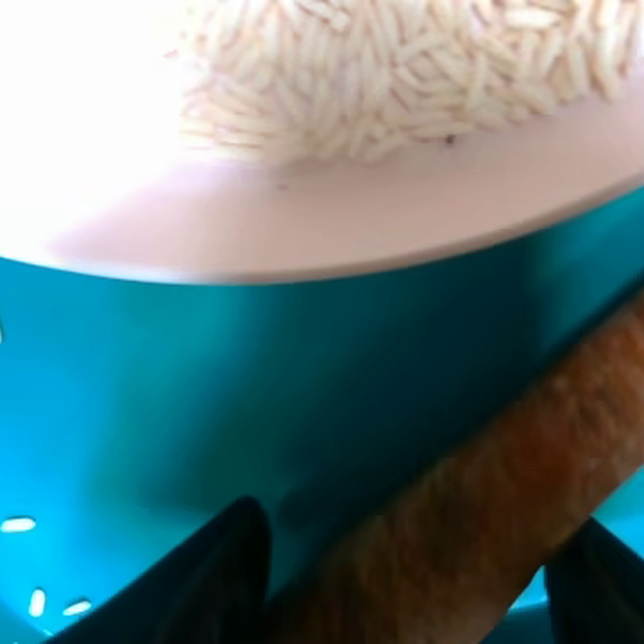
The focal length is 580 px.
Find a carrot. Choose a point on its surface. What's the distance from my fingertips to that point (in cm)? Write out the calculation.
Where the fingertips would meet: at (403, 529), depth ≈ 9.5 cm
Carrot: at (421, 578), depth ≈ 8.0 cm
Ahead = object depth − fingertip depth = 8.0 − 9.5 = -1.5 cm
Right of the fingertips ≈ 0.3 cm
Down from the fingertips ≈ 0.2 cm
Straight-line distance = √(ahead² + right² + down²) = √((-1.5)² + 0.3² + 0.2²) = 1.5 cm
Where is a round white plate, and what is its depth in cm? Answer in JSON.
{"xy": [0, 158], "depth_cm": 6.9}
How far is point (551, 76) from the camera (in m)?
0.067
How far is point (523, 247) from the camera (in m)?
0.081
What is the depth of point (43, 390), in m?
0.093
